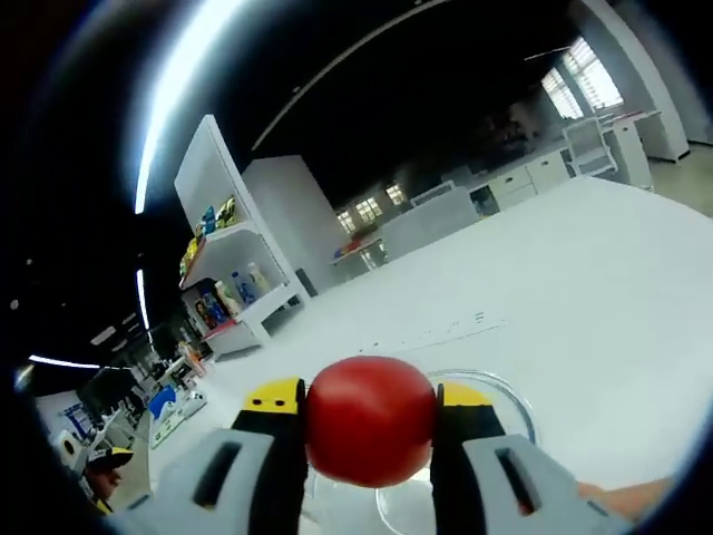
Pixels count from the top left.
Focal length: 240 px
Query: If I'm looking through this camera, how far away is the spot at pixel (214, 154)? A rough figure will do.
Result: About 1.02 meters.
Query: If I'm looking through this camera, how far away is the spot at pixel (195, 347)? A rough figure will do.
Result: About 4.90 meters.
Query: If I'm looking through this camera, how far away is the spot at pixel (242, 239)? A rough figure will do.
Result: About 1.07 meters.
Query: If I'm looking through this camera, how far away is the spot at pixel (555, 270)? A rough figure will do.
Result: About 0.29 meters.
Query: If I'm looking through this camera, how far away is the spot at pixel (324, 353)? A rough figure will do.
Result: About 0.51 meters.
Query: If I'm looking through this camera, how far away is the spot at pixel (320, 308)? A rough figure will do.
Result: About 0.97 meters.
